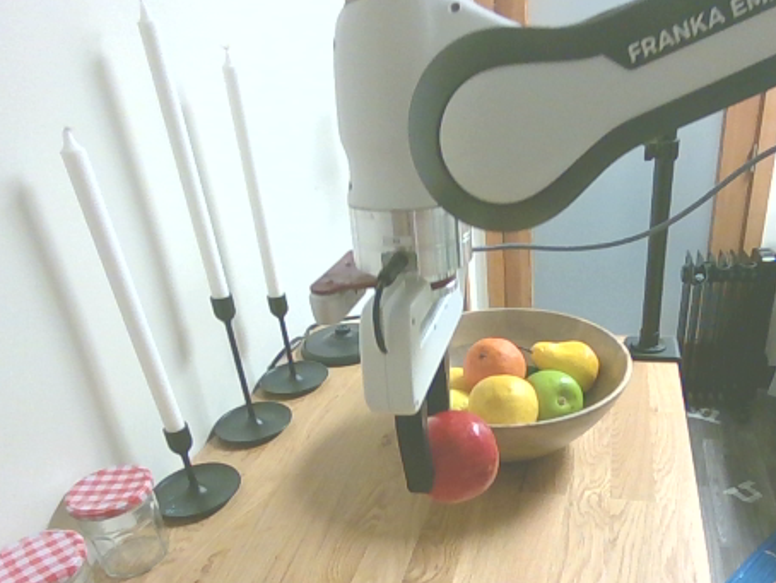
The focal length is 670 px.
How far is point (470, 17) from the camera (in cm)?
41.0
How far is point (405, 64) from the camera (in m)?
0.41
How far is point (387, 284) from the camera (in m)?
0.42
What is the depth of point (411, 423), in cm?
51.0
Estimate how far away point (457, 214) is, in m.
0.37
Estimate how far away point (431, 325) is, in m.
0.49
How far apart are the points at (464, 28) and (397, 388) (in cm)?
22.7
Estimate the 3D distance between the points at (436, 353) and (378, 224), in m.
0.11
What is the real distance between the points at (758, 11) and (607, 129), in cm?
8.0
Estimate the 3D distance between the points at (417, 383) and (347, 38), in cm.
21.9
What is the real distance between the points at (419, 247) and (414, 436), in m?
0.15
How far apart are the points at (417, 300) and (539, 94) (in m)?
0.16
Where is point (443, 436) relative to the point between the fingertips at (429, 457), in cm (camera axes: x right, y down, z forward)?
1.2, -1.6, 2.5
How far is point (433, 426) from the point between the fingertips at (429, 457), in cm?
3.4
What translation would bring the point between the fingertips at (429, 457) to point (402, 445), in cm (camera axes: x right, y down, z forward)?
-2.0, -1.5, -5.6
